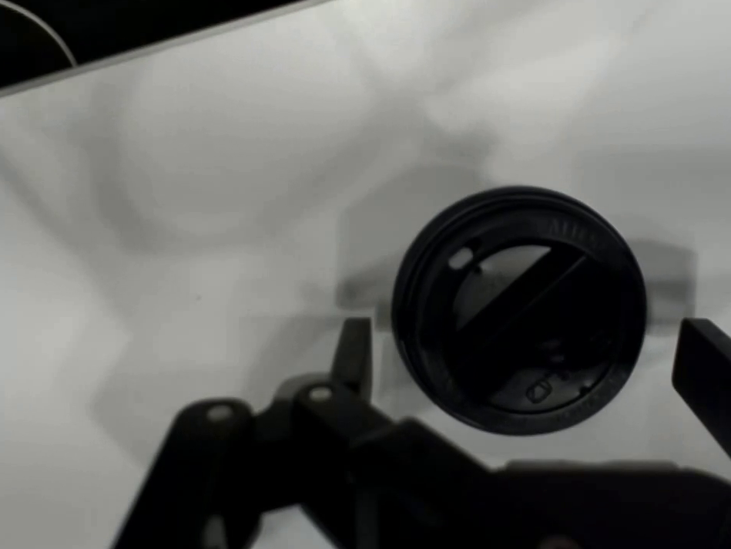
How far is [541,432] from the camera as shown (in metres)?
0.161

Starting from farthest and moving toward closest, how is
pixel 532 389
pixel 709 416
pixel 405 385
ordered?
pixel 405 385 > pixel 532 389 > pixel 709 416

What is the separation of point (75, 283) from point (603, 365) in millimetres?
158

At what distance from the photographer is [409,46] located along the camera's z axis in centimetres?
16.4

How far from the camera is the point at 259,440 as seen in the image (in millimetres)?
112

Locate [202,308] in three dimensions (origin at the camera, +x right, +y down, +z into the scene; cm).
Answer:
(-4.9, 1.0, 17.8)

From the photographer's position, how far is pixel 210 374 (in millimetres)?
181

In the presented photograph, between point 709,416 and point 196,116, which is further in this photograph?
point 196,116

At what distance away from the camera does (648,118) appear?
0.542ft

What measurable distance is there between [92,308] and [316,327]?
0.067 metres

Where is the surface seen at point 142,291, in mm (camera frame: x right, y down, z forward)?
(-67, 5, 177)

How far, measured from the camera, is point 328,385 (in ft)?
0.392

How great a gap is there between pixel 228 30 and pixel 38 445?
139 mm

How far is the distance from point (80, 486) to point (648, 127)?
0.688 feet

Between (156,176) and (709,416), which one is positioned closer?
(709,416)

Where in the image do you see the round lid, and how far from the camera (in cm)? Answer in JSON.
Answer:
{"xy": [518, 311], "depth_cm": 15.5}

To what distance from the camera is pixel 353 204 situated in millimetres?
172

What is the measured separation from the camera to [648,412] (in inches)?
7.11
